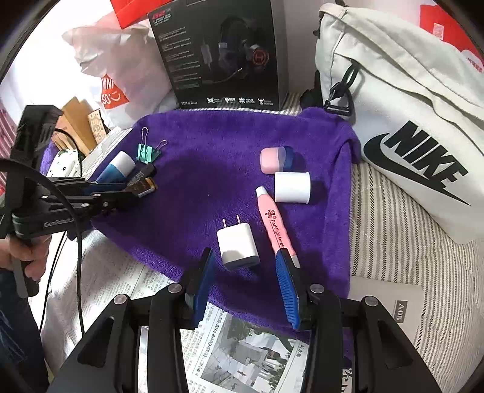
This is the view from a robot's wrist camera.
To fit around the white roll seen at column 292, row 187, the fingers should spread 3.1 centimeters.
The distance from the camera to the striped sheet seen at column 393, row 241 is 14.1 centimeters.
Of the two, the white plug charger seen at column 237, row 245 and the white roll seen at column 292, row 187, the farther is the white roll.
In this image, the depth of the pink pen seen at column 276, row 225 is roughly 15.3 centimeters.
